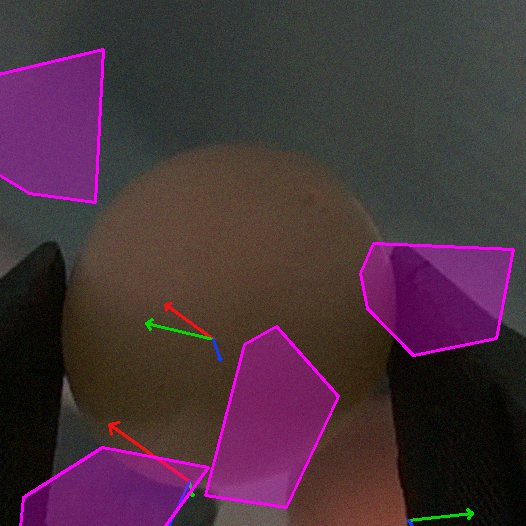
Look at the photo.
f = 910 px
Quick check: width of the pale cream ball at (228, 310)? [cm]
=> Approx. 5.1 cm.
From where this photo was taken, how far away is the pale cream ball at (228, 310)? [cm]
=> Approx. 12.4 cm.
